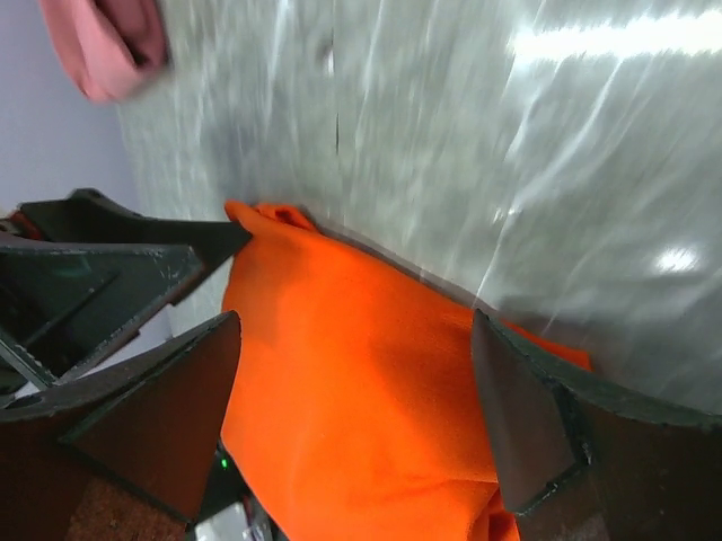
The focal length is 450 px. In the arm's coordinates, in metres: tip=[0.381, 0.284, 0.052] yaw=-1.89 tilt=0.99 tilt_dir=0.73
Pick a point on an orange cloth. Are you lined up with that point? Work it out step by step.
Orange cloth: pixel (354, 431)
Where the gripper would land if it went straight down: (426, 294)
Gap right in the picture: about -0.012 m
Gap up in the picture: about -0.063 m
Picture right, in the arm's axes = (cos(yaw), sin(yaw)) = (cos(-1.89), sin(-1.89)) = (-0.314, -0.949)
Picture up, in the arm's axes = (-sin(yaw), cos(yaw)) = (0.949, -0.314)
Move = gap right * picture right + gap up * picture up = -0.012 * (-0.314, -0.949) + (-0.063) * (0.949, -0.314) = (-0.056, 0.031) m
New position = tip + move = (0.381, 0.284) + (-0.056, 0.031) = (0.325, 0.315) m
Length of the move = sqrt((-0.056)^2 + 0.031^2) = 0.064 m
Lined up (within 0.02 m)? 0.064 >= 0.02, so no
